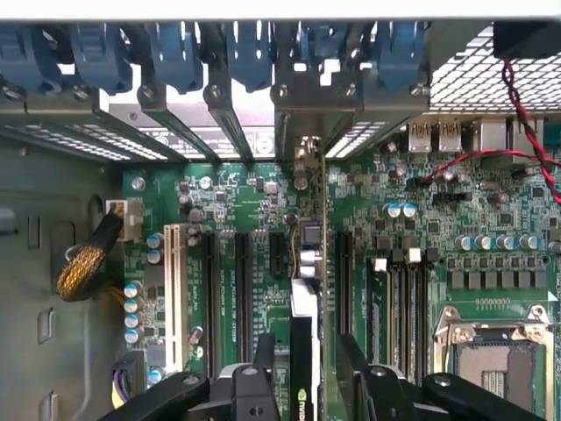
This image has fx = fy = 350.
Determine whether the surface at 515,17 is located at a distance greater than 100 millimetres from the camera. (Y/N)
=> N
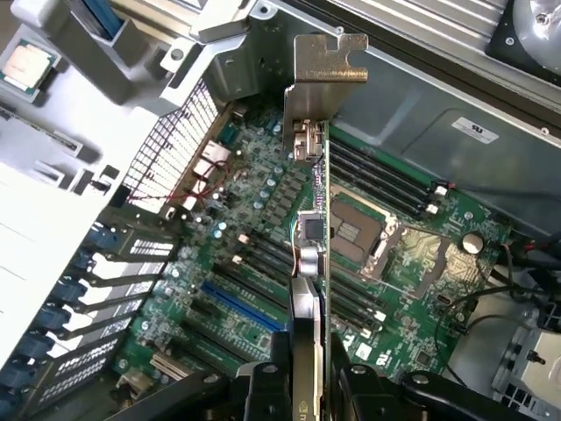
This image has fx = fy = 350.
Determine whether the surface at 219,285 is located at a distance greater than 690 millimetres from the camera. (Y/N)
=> N
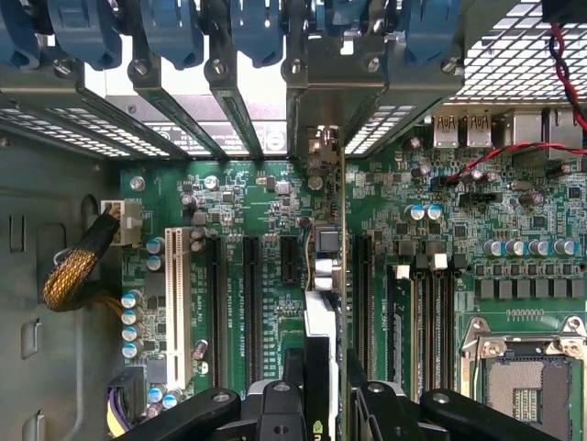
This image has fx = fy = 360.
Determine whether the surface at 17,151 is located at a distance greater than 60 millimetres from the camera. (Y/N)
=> Y
